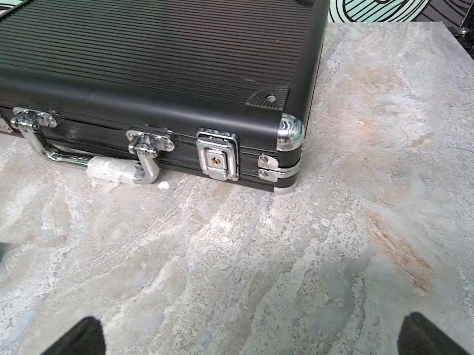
Q1. depth of the surface at (x=256, y=29)
A1. 259 mm

Q2. How far is the surface at (x=376, y=118) from where the picture was taken?
A2. 278 mm

Q3. I'd like the distance from the camera to the surface at (x=423, y=269).
A3. 194 mm

Q4. How far is the surface at (x=194, y=255) from me, looking through this camera?
A4. 201 mm

Q5. What depth does the camera see the surface at (x=17, y=90) at?
A5. 219 mm

Q6. From the camera, how far is the surface at (x=389, y=325)?
A6. 176 mm

Q7. How far off is the surface at (x=225, y=132) from whoever took this picture?
A7. 194 mm

